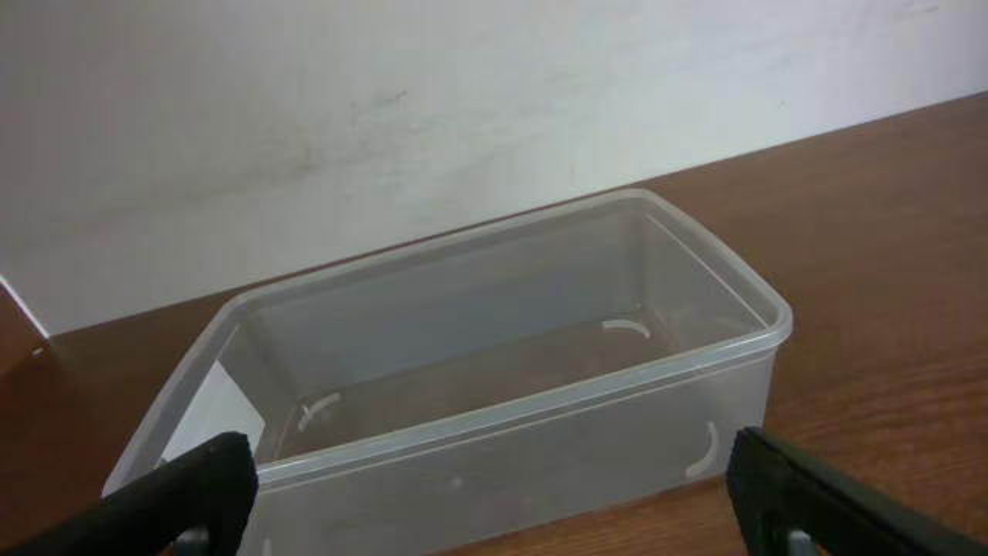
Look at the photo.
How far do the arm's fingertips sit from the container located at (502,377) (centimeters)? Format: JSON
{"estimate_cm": 28.2}
